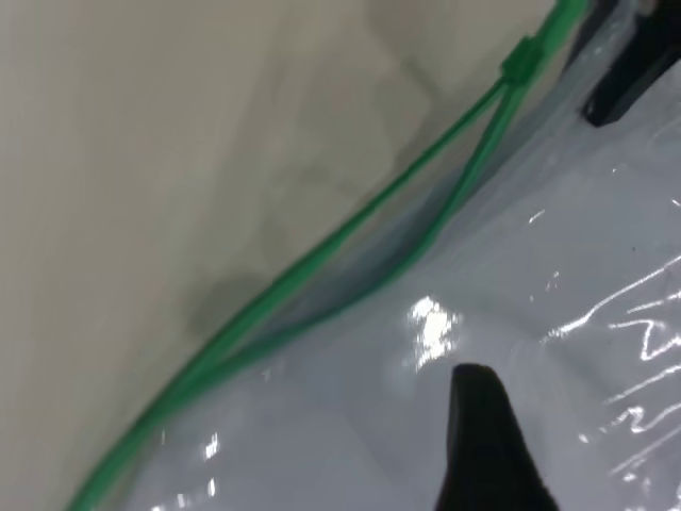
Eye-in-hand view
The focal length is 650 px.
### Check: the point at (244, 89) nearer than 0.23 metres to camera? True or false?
False

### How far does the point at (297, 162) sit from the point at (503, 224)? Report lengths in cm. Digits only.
10

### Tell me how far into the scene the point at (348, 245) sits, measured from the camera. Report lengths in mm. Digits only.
296

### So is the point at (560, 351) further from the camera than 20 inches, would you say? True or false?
False

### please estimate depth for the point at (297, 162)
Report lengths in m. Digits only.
0.30

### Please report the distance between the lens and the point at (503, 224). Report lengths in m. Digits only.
0.30

